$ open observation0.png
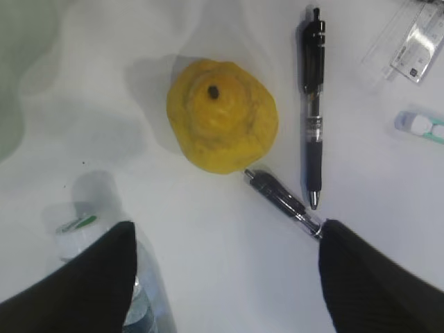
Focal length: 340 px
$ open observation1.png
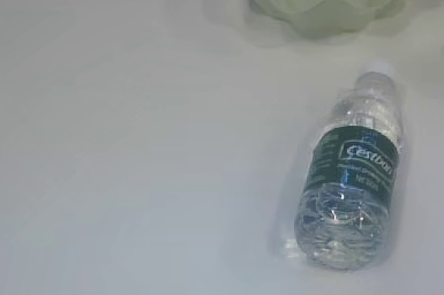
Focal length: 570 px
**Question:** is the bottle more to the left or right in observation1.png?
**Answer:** right

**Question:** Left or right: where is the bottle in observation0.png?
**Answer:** left

